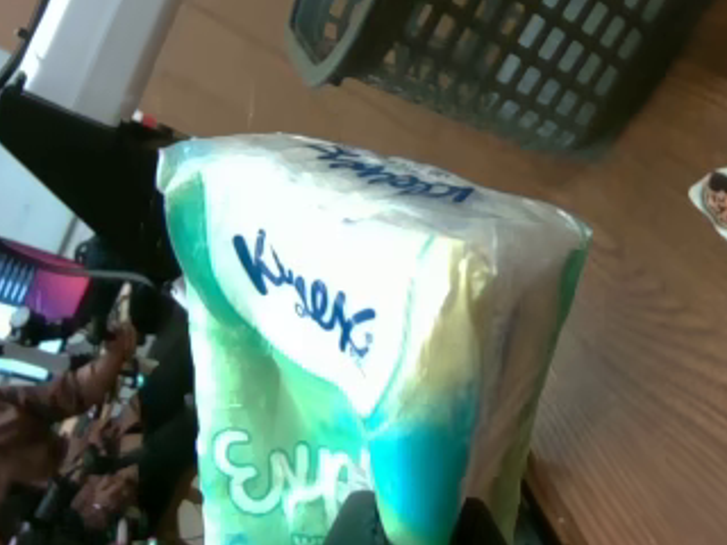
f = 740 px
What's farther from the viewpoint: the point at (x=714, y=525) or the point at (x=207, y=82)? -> the point at (x=207, y=82)
